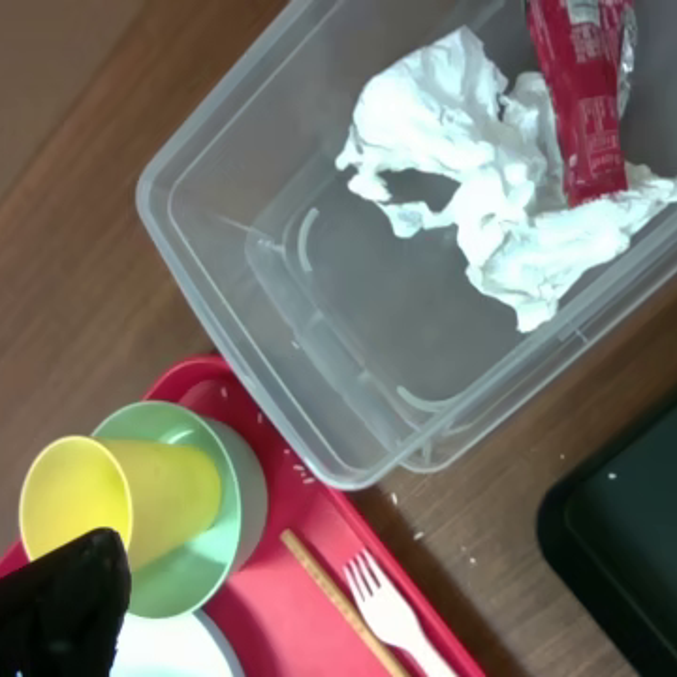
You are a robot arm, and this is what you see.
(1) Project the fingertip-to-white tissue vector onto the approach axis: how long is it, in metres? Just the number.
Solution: 0.229
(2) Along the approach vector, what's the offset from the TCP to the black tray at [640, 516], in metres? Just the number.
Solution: 0.161
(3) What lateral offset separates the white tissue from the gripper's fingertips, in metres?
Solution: 0.004 right
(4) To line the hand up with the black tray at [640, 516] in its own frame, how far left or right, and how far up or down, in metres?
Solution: 0.106 right, then 0.131 down
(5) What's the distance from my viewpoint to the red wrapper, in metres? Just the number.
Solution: 0.293
